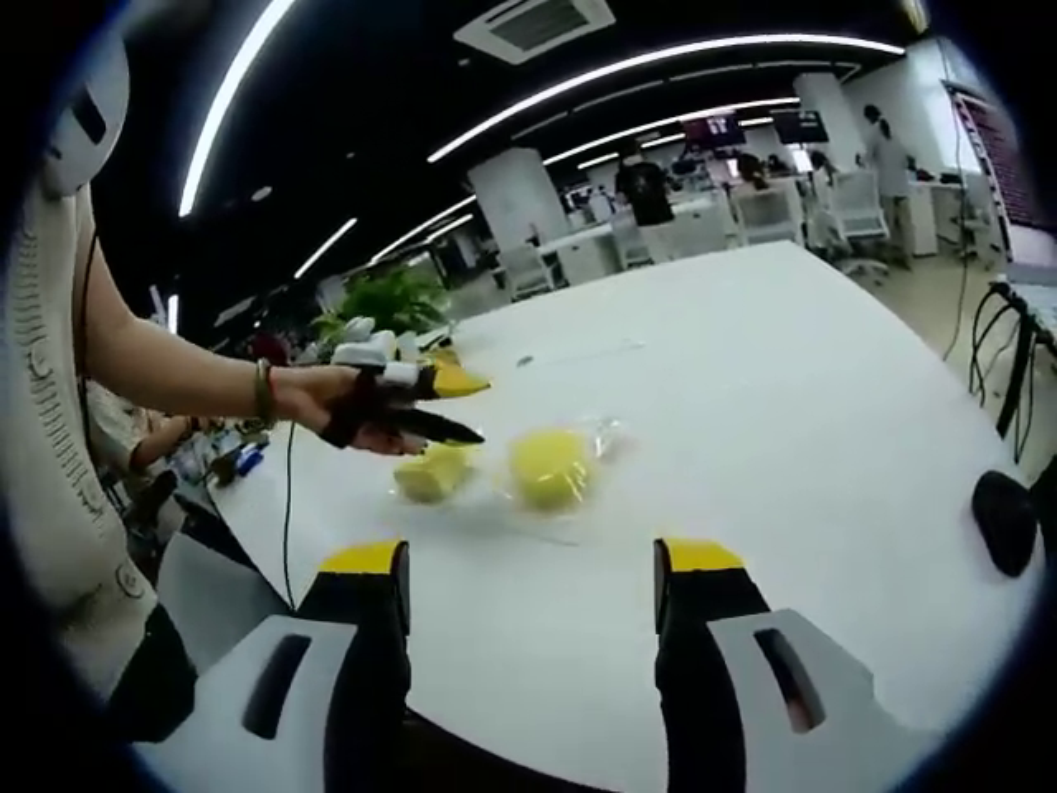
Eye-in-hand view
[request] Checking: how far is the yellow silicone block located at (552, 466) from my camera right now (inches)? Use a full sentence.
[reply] The camera sees the yellow silicone block located at (552, 466) at a depth of 12.7 inches.
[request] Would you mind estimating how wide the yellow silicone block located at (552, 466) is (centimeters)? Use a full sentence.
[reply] The span of the yellow silicone block located at (552, 466) from edge to edge is 8.0 centimeters.
